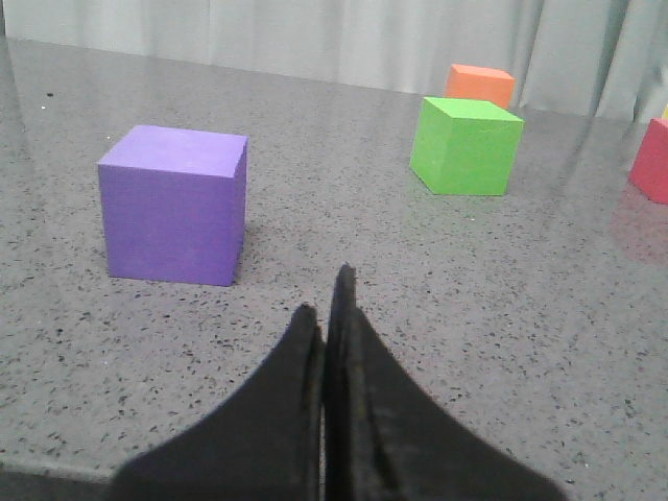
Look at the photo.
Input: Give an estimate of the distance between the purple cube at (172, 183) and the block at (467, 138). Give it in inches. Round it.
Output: ~9 in.
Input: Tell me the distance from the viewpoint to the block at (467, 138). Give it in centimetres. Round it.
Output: ~38 cm.
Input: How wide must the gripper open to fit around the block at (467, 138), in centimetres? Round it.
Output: ~8 cm.
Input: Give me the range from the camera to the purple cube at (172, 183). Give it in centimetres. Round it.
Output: ~23 cm.
